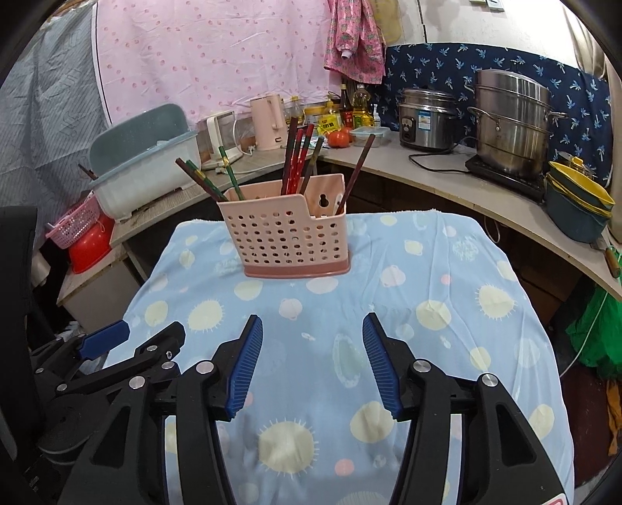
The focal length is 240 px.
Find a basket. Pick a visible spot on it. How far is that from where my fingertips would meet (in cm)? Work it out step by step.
Where the fingertips would meet: pixel (314, 327), depth ≈ 12.9 cm
Basket: pixel (288, 235), depth ≈ 34.8 cm
Forward = object depth - fingertip depth = 34.8 - 12.9 = 21.9 cm
Right of the fingertips ≈ -3.7 cm
Down from the fingertips ≈ -7.3 cm
Distance = sqrt(forward^2 + right^2 + down^2) = sqrt(21.9^2 + (-3.7)^2 + (-7.3)^2) = 23.4 cm
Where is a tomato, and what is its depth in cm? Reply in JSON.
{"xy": [338, 139], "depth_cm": 90.3}
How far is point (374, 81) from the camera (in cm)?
99.0
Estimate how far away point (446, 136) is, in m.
0.753
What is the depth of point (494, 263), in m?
0.328
